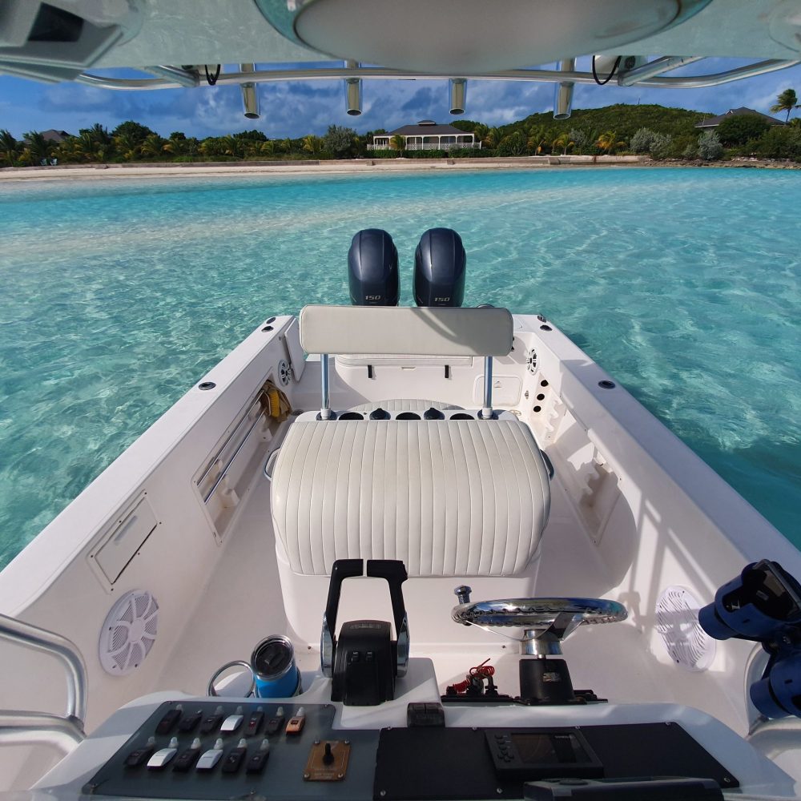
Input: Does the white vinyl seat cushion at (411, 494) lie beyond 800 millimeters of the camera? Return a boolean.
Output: True
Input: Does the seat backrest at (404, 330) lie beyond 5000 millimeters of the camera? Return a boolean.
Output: False
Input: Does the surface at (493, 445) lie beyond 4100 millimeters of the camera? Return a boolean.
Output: False
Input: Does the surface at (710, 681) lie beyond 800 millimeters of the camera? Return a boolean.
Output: True
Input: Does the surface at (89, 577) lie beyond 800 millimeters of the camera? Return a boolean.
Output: True
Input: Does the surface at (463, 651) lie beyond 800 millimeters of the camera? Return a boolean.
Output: True
